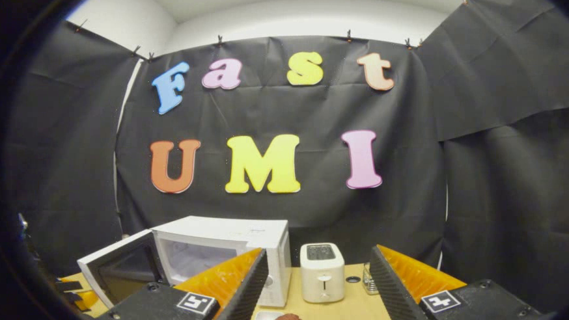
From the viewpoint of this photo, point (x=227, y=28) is 1201 millimeters away.
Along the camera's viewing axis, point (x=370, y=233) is 816 millimeters out.
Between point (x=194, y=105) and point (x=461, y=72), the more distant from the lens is point (x=194, y=105).
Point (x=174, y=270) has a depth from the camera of 540 millimeters.
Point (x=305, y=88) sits 988 millimeters from the camera.
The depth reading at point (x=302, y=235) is 863 millimeters.
